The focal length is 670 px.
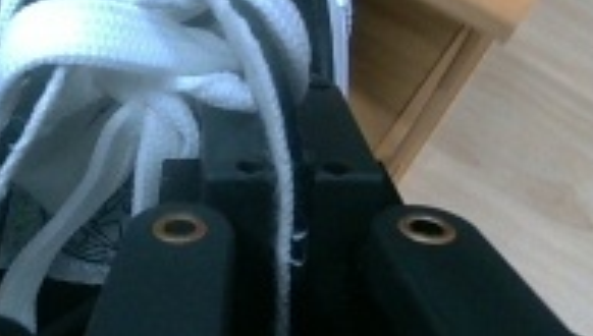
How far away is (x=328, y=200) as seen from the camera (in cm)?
8.2

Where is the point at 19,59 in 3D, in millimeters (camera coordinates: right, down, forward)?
(-38, -15, 85)

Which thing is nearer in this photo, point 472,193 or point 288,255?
point 288,255

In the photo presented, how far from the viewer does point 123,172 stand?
0.351 feet

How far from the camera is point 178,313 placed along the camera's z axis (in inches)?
2.41

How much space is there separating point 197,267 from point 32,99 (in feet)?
0.133

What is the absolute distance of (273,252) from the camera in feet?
0.277

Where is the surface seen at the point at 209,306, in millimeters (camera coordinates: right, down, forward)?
(-8, 13, 62)

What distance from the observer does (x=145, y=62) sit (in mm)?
91

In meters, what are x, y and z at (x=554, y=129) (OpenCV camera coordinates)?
(0.152, -0.024, 0.423)

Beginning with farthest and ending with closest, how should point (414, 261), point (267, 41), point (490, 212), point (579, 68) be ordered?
point (579, 68)
point (490, 212)
point (267, 41)
point (414, 261)

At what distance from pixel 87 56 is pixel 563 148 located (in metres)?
0.379

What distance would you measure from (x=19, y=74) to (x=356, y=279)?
52 millimetres

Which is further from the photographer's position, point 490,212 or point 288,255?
point 490,212

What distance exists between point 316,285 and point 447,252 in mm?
19

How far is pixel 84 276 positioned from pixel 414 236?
0.211ft

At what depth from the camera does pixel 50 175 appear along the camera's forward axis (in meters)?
0.106

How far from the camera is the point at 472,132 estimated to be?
1.354 ft

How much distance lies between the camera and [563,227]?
1.294 ft

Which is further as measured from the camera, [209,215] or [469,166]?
[469,166]

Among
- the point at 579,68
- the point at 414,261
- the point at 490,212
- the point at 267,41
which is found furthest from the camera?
the point at 579,68

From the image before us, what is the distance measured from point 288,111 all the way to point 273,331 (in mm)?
30

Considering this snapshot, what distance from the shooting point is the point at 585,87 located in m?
0.441
